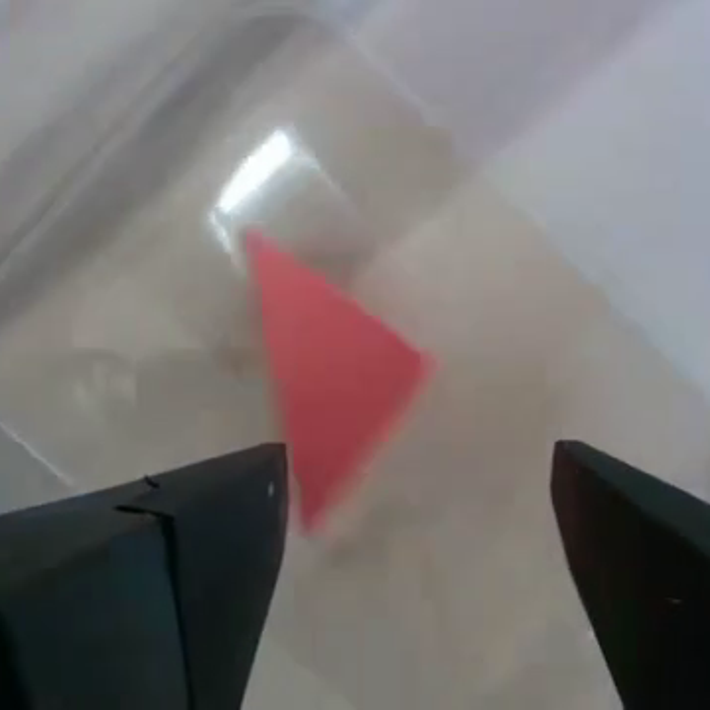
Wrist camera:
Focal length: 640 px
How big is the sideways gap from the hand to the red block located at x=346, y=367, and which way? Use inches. left: 0.6
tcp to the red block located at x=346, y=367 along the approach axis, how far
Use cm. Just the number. 4.3
